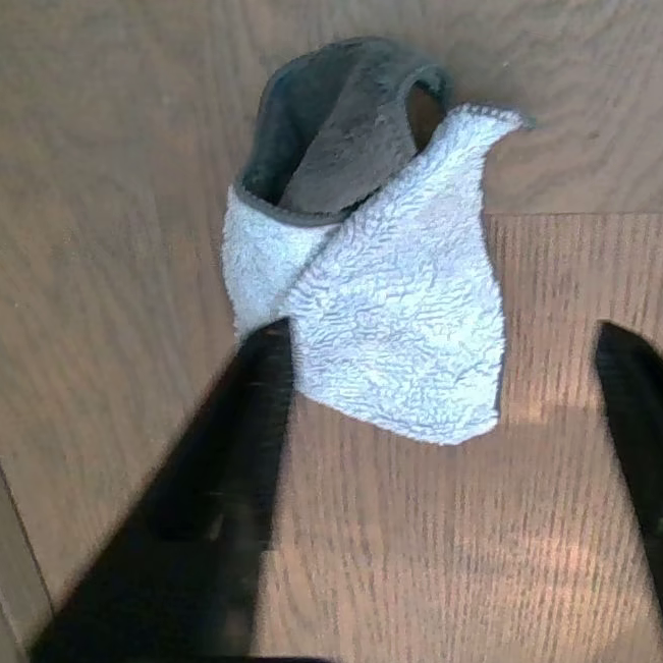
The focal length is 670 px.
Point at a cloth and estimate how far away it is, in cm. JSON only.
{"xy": [354, 257], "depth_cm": 23.4}
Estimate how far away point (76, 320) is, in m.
0.312
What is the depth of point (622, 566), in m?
0.368
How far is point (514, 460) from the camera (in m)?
0.339
